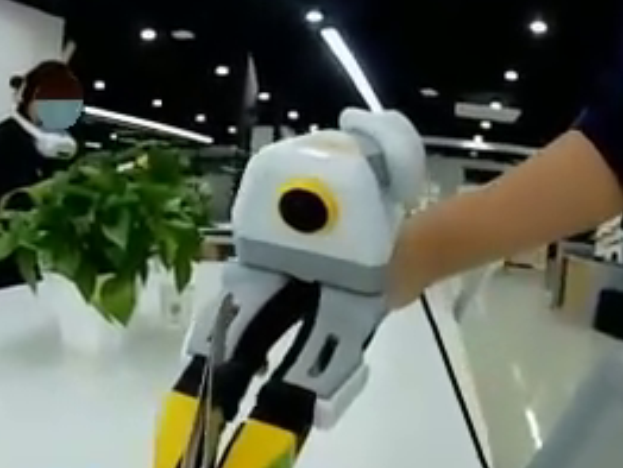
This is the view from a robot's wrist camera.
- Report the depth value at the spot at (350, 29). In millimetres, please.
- 4472 millimetres.
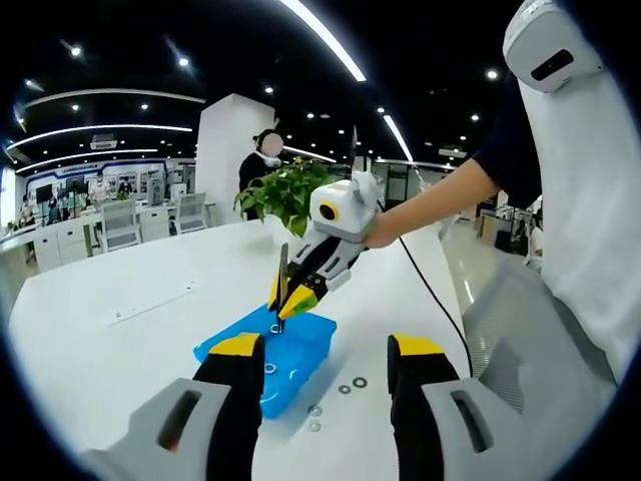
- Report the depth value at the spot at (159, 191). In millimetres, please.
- 2466 millimetres.
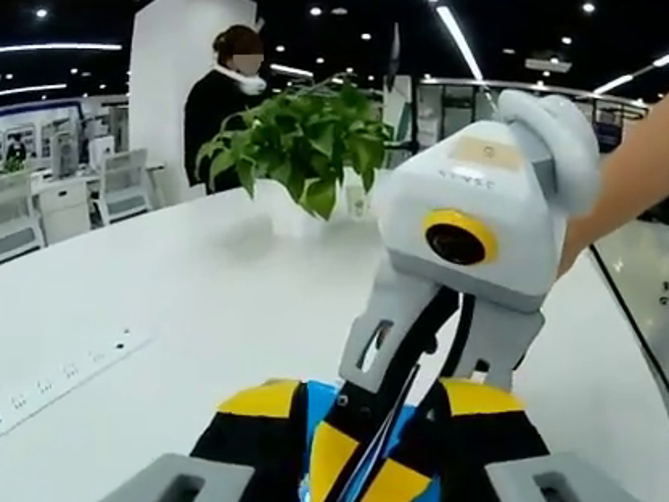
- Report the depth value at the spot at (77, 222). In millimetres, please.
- 1946 millimetres.
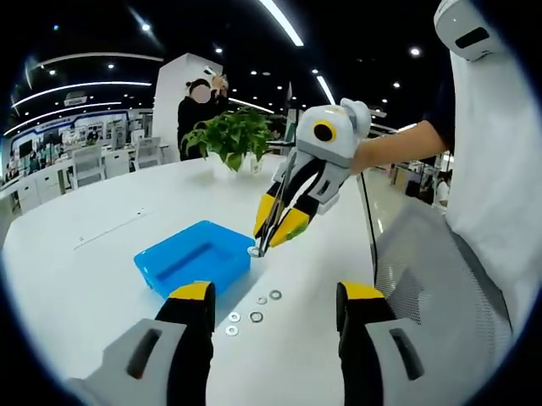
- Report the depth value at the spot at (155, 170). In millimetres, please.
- 870 millimetres.
